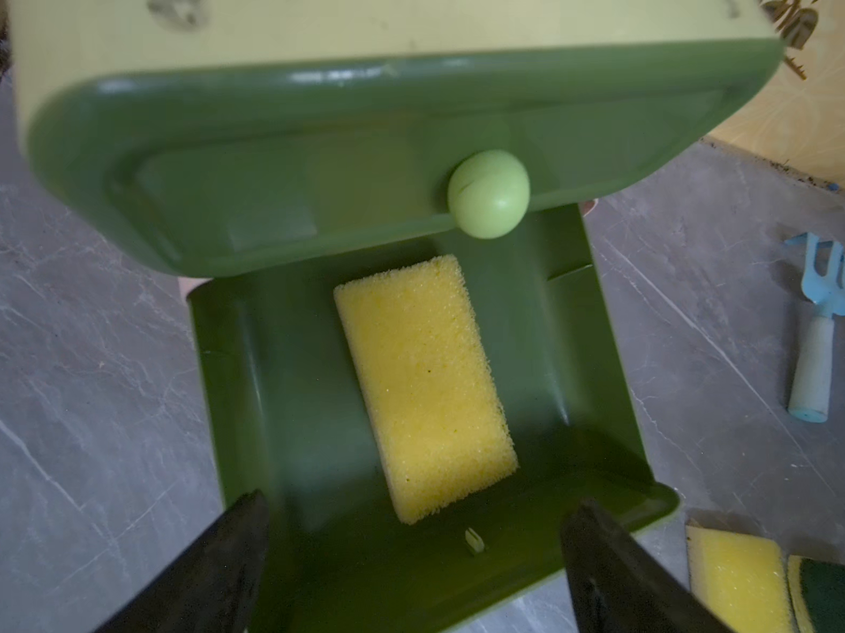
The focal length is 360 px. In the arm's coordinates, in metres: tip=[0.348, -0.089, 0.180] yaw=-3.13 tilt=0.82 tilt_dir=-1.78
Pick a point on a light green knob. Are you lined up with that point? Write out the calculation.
Light green knob: pixel (489, 185)
Spot straight below the gripper: (362, 476)
Gap right in the picture ≈ 0.016 m
Gap up in the picture ≈ 0.079 m
Picture right, in the arm's axes = (cos(yaw), sin(yaw)) = (cos(-3.13), sin(-3.13)) = (-1.000, -0.012)
Picture up, in the arm's axes = (-sin(yaw), cos(yaw)) = (0.012, -1.000)
Move = gap right · picture right + gap up · picture up = 0.016 · (-1.000, -0.012) + 0.079 · (0.012, -1.000) = (-0.015, -0.079) m
New position = tip + move = (0.348, -0.089) + (-0.015, -0.079) = (0.333, -0.168) m
Length of the move = √((-0.015)² + (-0.079)²) = 0.080 m
Lined up (within 0.02 m)? 0.080 ≥ 0.02, so no
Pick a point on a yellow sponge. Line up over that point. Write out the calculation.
Yellow sponge: pixel (404, 311)
Spot straight below the gripper: (362, 476)
Gap right in the picture ≈ 0.014 m
Gap up in the picture ≈ 0.077 m
Picture right, in the arm's axes = (cos(yaw), sin(yaw)) = (cos(-3.13), sin(-3.13)) = (-1.000, -0.012)
Picture up, in the arm's axes = (-sin(yaw), cos(yaw)) = (0.012, -1.000)
Move = gap right · picture right + gap up · picture up = 0.014 · (-1.000, -0.012) + 0.077 · (0.012, -1.000) = (-0.013, -0.077) m
New position = tip + move = (0.348, -0.089) + (-0.013, -0.077) = (0.335, -0.166) m
Length of the move = √((-0.013)² + (-0.077)²) = 0.078 m
Lined up already (within 0.02 m)? 0.078 ≥ 0.02, so no
